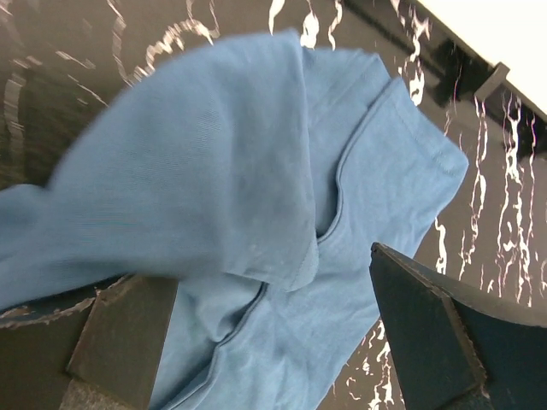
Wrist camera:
> From where the camera is, is the surface at [153, 136] the more distant one compared to the surface at [468, 210]?
[A] Yes
[B] No
B
> Could you tell me how far apart the surface at [108, 311] and the surface at [223, 20] really are?
[A] 0.12 meters
[B] 0.17 meters
B
> Say the depth of the surface at [223, 20].
[A] 0.05 meters
[B] 0.19 meters
[C] 0.09 meters
B
> Which is the far one, the surface at [108, 311] or the surface at [405, 310]?
[A] the surface at [108, 311]
[B] the surface at [405, 310]
B
